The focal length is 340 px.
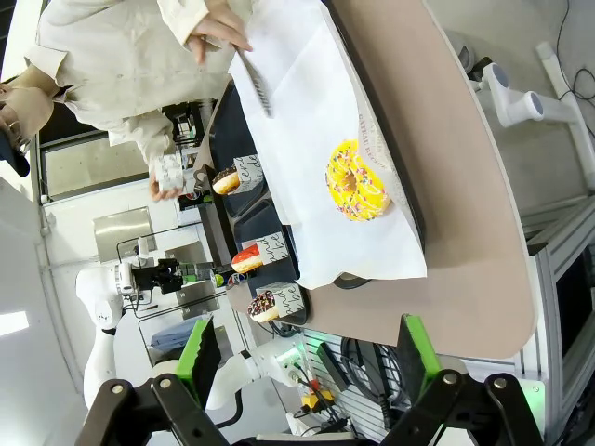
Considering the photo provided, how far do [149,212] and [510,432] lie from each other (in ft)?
11.799

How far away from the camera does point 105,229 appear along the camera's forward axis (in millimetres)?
3139

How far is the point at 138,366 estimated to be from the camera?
2932 millimetres

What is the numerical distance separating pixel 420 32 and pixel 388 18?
4.9cm

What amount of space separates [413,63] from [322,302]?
1.437 feet

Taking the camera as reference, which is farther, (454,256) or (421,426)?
(454,256)

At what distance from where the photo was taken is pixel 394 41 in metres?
0.308

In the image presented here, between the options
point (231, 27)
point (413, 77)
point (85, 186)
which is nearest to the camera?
point (413, 77)

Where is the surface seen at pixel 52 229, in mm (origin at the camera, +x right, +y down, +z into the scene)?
(-2512, -48, 2937)

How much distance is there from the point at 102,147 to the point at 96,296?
10.036 feet

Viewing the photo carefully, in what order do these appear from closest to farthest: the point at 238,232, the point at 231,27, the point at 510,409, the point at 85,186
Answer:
1. the point at 510,409
2. the point at 231,27
3. the point at 238,232
4. the point at 85,186

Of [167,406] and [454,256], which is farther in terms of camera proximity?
[454,256]

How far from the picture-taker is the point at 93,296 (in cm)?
72.8

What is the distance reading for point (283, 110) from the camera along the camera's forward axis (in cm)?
48.8

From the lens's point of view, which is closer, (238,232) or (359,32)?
(359,32)

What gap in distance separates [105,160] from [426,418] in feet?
12.377

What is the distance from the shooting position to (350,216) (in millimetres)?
371

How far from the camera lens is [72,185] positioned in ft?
9.927

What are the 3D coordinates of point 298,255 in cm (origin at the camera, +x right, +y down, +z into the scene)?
(1.1, 3.6, 57.4)

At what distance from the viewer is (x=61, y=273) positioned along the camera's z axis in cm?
293.0

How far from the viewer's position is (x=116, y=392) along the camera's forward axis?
86 millimetres

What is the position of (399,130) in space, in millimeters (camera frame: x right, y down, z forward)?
(115, -111, 344)

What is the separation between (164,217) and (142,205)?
0.870 feet
